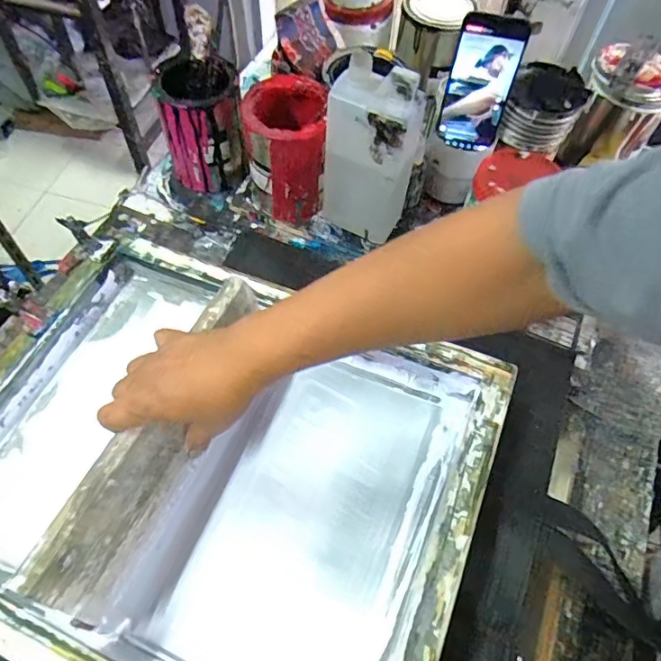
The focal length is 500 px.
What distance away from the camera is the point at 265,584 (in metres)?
0.465

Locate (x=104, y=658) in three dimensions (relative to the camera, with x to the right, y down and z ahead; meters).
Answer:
(-0.179, 0.261, 0.400)

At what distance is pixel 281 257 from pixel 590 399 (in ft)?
1.379

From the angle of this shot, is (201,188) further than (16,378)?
Yes

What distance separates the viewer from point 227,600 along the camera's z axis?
45.8 centimetres

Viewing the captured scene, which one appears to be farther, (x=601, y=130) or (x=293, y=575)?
(x=601, y=130)

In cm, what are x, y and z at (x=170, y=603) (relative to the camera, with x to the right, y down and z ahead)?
(-14.4, 24.6, 45.3)

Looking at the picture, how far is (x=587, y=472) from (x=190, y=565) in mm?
423

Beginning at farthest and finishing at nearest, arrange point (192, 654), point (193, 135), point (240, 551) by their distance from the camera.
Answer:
1. point (193, 135)
2. point (240, 551)
3. point (192, 654)

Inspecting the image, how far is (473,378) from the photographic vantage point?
0.519m

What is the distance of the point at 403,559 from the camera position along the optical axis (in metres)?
0.465

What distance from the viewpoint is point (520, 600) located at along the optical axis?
1.565 feet

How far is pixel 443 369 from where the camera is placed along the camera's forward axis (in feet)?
1.730

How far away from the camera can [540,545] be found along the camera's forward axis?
0.487 m

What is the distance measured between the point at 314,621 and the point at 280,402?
0.208 metres

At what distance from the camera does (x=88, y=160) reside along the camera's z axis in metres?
2.016

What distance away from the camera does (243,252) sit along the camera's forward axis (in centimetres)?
68.0

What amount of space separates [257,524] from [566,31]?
2.385ft

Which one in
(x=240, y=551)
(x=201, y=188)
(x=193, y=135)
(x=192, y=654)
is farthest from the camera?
(x=201, y=188)

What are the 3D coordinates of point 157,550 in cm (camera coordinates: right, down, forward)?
(-16.3, 20.7, 47.4)

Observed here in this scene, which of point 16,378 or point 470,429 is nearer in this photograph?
point 470,429

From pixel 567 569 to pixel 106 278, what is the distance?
59.9cm

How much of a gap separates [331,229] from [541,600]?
488mm
